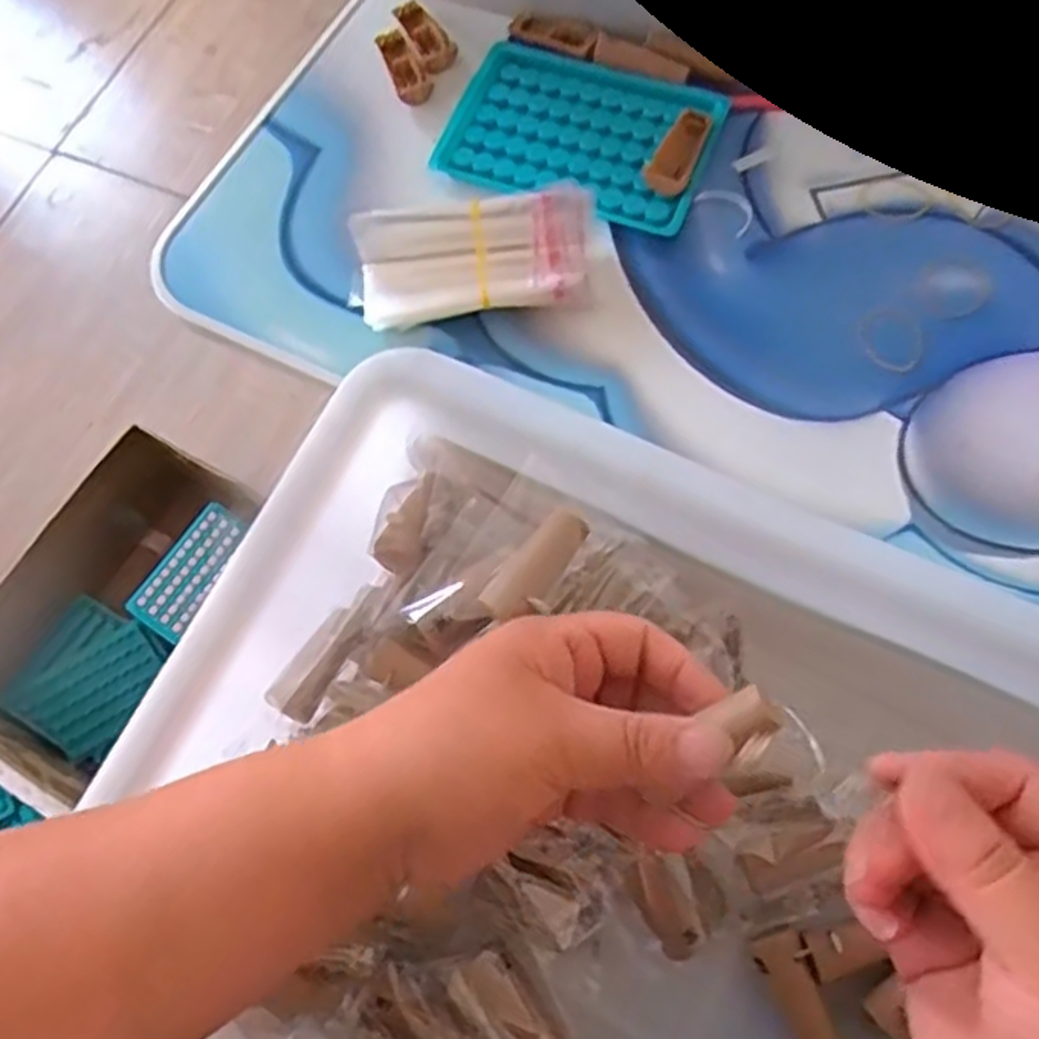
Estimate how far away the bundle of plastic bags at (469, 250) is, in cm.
39.8
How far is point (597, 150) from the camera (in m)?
0.432
